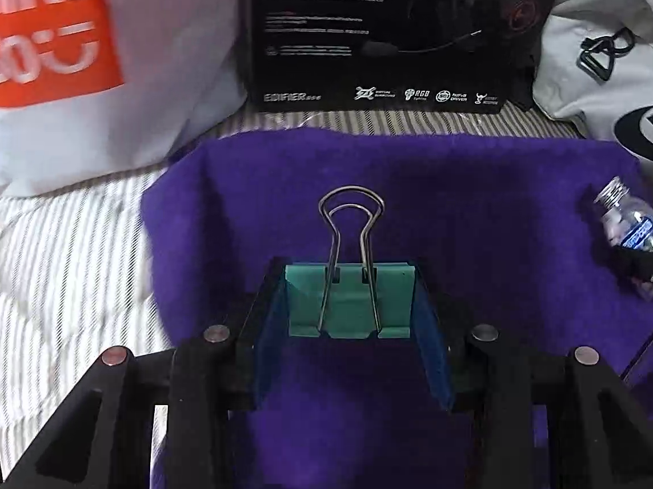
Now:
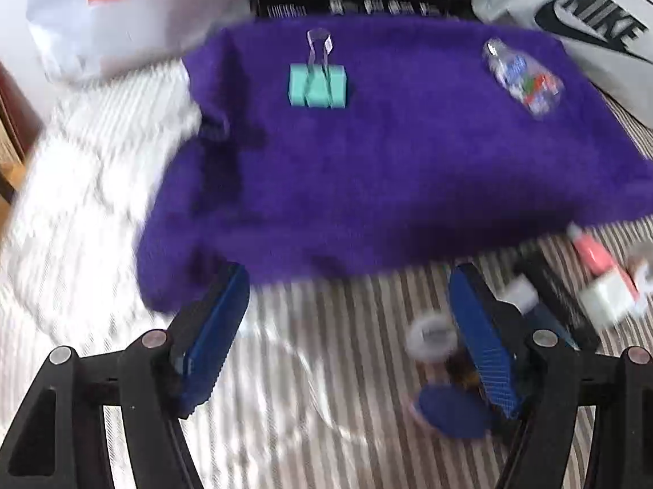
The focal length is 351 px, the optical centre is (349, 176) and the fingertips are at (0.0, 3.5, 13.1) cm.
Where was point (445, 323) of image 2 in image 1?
out of view
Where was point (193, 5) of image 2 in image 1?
[148, 106]
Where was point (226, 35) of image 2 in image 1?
[201, 166]
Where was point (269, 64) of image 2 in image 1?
[267, 215]
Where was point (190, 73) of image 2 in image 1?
[149, 229]
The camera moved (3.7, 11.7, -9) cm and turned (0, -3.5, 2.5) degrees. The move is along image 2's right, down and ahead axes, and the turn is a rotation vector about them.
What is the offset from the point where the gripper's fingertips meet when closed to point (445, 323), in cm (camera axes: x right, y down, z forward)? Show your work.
Same point in image 1: out of view, so can't triangulate
Depth ≈ 15.7 cm
Right of the camera ≈ 4.7 cm
Down from the camera ≈ 7.2 cm
From the fingertips = (right, down, depth) - fingertips = (4.7, 7.2, 15.7) - (0.0, 3.5, 13.1) = (4.7, 3.7, 2.6) cm
Is that point where the fingertips would close? no
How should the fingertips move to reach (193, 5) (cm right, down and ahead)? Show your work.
Same point in image 1: (148, 106)
Lens distortion: too large to triangulate
Depth ≈ 25.9 cm
Right of the camera ≈ -13.6 cm
Down from the camera ≈ -15.0 cm
From the fingertips = (right, down, depth) - fingertips = (-13.6, -15.0, 25.9) - (0.0, 3.5, 13.1) = (-13.6, -18.5, 12.8) cm
Is that point where the fingertips would close? no
